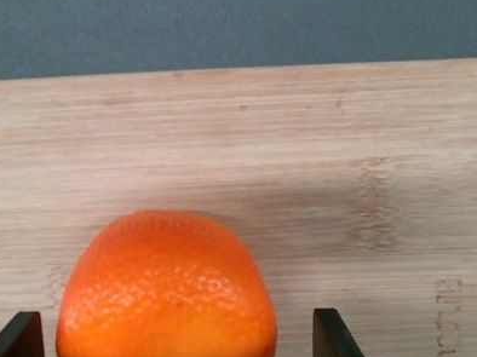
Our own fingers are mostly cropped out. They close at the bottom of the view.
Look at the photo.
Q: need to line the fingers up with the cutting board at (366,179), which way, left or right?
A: right
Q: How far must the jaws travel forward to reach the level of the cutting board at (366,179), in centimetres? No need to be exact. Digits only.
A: 2
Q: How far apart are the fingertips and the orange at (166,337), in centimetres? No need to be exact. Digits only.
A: 4
